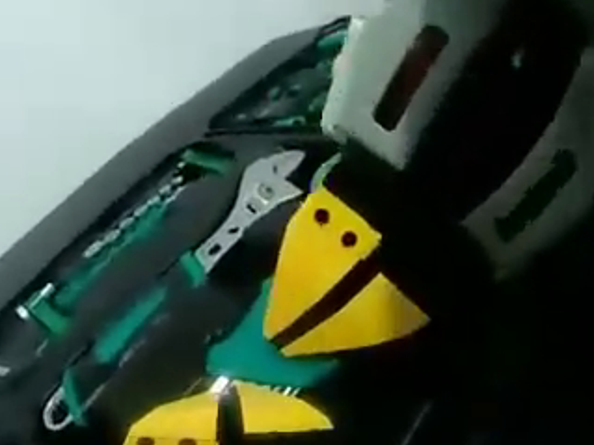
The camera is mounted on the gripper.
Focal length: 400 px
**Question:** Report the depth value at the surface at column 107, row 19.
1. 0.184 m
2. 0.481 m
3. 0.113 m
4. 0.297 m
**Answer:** 2. 0.481 m

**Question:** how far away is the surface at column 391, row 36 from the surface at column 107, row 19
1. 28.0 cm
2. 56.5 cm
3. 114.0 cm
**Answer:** 2. 56.5 cm

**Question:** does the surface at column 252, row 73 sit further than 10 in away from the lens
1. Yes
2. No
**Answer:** 1. Yes

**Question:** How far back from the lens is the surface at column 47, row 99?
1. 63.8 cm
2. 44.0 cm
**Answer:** 2. 44.0 cm

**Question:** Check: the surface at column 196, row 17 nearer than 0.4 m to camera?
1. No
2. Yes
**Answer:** 1. No

